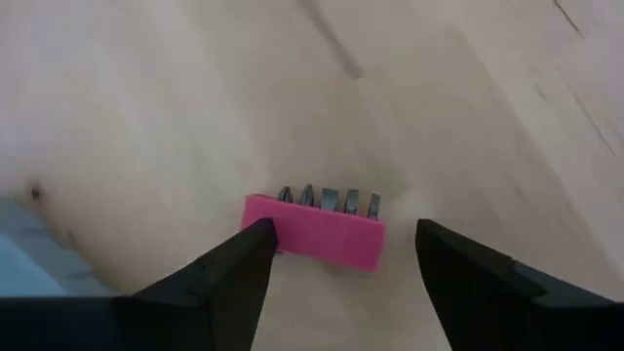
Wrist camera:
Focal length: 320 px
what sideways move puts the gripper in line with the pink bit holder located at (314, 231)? Best guess: 11 mm to the left.
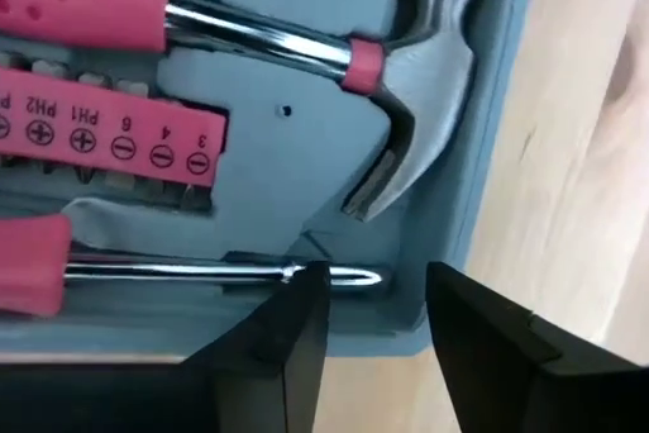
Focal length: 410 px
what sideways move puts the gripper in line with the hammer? Best guess: 8 mm to the right.
